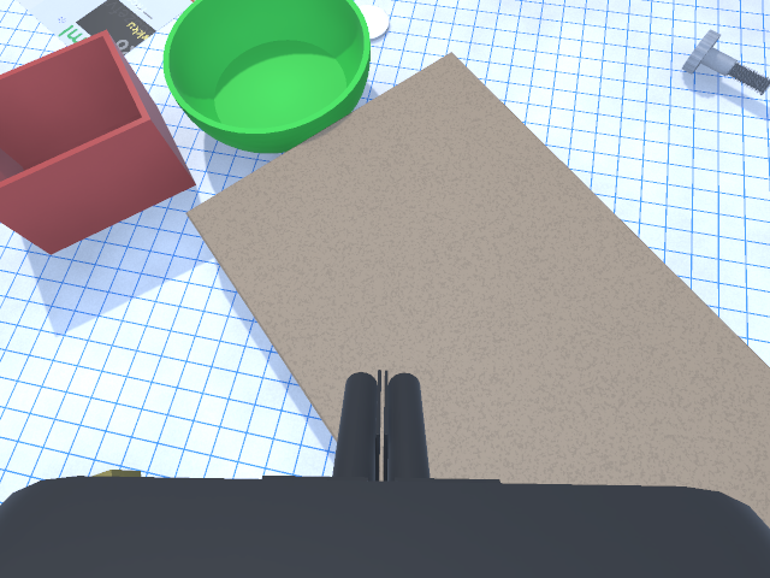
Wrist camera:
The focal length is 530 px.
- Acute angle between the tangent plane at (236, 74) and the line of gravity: 90 degrees
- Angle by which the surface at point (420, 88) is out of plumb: 90 degrees
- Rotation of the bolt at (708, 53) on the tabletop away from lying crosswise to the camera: 40 degrees
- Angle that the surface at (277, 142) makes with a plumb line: 8 degrees
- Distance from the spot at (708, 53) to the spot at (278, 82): 203mm
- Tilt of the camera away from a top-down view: 21 degrees
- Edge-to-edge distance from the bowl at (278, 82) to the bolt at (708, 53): 149mm
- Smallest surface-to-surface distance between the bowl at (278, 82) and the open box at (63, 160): 11mm
